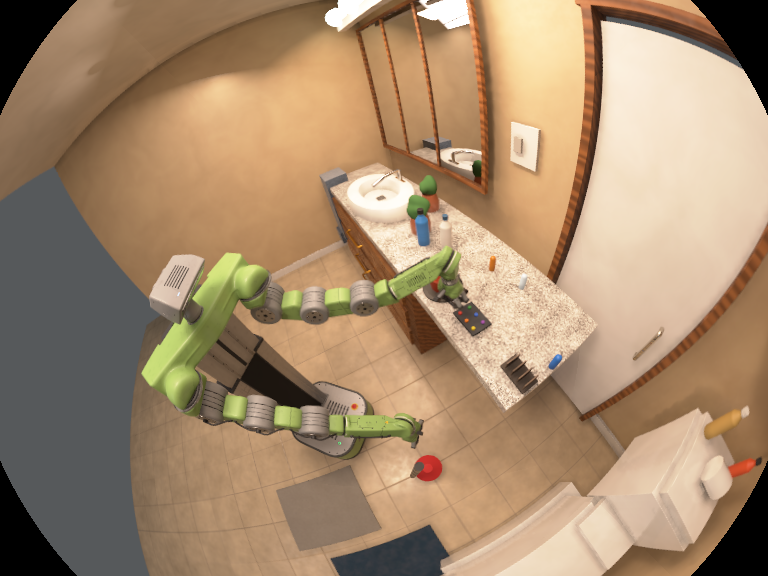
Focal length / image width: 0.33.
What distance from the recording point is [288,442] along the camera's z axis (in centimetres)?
156.0

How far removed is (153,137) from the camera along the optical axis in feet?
4.154

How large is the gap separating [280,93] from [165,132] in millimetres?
1094

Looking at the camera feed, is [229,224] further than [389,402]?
Yes

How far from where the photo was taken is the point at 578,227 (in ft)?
2.870

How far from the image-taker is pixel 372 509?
1170 mm

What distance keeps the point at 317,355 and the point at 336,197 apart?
134.3 centimetres

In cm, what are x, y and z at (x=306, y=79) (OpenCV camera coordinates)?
(-68.1, -183.3, 162.8)

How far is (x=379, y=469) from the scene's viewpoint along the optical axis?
135.5cm

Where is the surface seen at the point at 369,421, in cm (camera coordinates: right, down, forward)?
(-4.8, 44.4, 76.4)

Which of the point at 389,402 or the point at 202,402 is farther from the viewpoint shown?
the point at 389,402

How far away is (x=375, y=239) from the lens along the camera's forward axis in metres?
1.479

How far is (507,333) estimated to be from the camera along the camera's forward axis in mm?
916

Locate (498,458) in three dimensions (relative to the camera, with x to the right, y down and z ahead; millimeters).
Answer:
(725, 1079, 1240)

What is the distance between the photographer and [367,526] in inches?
42.58

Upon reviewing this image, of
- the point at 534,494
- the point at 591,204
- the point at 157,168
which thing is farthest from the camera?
the point at 157,168

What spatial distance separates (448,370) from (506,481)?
909 millimetres

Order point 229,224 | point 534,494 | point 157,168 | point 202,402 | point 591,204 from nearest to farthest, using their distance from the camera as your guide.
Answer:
1. point 202,402
2. point 591,204
3. point 534,494
4. point 157,168
5. point 229,224

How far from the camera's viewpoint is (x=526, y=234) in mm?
1303

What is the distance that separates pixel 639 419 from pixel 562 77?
176.4 cm

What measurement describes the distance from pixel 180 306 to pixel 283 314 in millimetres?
387

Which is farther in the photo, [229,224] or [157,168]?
[229,224]

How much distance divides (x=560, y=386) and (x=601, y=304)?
0.833m
